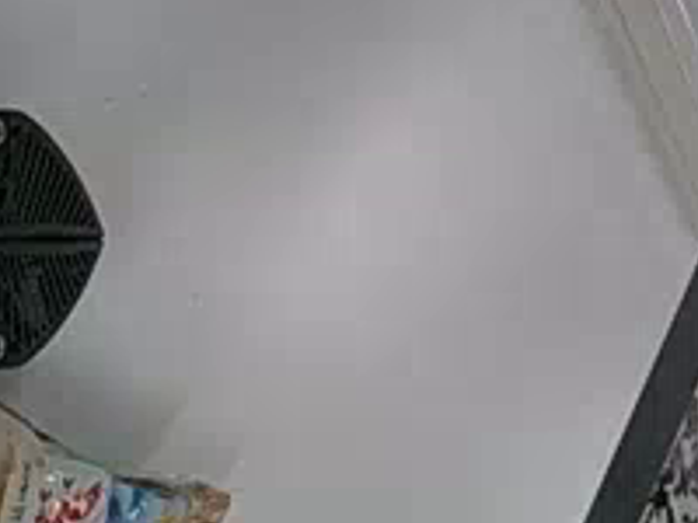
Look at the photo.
The distance from the camera to the surface at (389,57) exceeds that to the surface at (148,423) by 5.7 centimeters.
In camera coordinates, the surface at (197,451) has a depth of 28.2 centimeters.
The surface at (148,423) lies at a distance from the surface at (636,162) of about 33.9 centimeters.
The distance between the lens and the surface at (636,162) is 46.7 centimeters.
In camera coordinates, the surface at (633,99) has a depth of 45.3 centimeters.
